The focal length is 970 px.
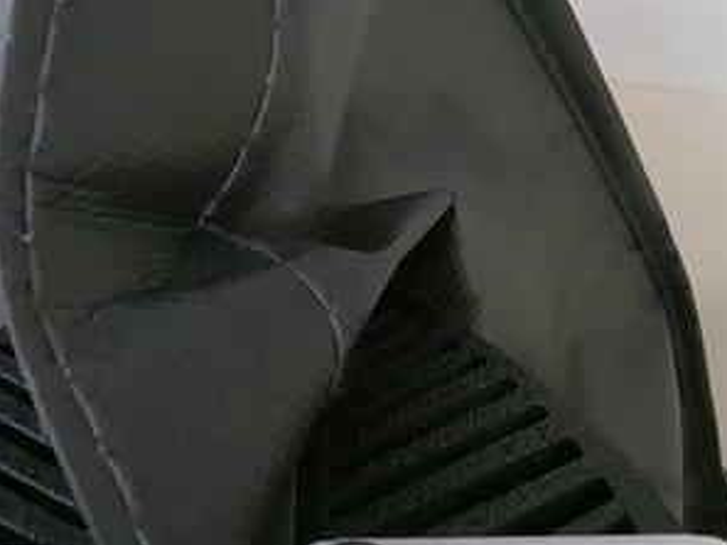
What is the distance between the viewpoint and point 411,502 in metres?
0.083

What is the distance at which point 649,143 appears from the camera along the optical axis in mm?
481

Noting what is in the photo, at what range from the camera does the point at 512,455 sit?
0.087 m

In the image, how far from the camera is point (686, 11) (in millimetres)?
439

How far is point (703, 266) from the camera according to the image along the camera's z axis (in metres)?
0.439
